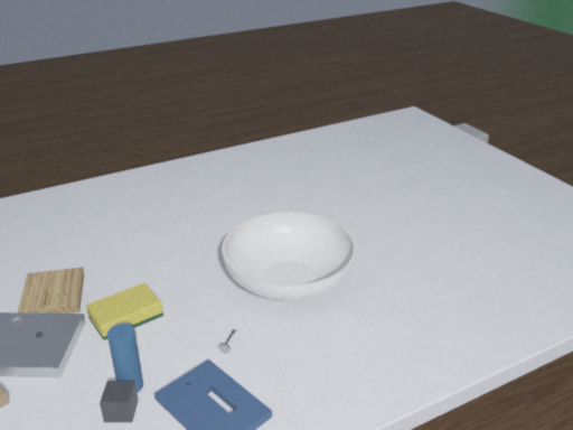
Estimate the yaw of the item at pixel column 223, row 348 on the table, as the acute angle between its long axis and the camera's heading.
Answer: Approximately 18 degrees.
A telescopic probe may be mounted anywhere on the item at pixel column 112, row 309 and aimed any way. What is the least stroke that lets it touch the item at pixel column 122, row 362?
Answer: Approximately 78 mm.
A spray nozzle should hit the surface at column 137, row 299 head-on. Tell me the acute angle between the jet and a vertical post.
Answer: Approximately 0 degrees.
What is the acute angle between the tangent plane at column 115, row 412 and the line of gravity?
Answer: Approximately 0 degrees.
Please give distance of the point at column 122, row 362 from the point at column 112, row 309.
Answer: Approximately 137 mm.
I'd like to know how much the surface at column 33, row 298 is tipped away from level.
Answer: Approximately 0 degrees.
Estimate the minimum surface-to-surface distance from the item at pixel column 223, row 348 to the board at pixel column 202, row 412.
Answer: Approximately 24 mm.
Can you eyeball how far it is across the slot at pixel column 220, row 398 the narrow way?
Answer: Approximately 11 mm.
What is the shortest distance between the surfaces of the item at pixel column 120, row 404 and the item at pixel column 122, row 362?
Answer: Approximately 7 mm.
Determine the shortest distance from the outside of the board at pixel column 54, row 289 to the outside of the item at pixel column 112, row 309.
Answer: Approximately 20 mm.
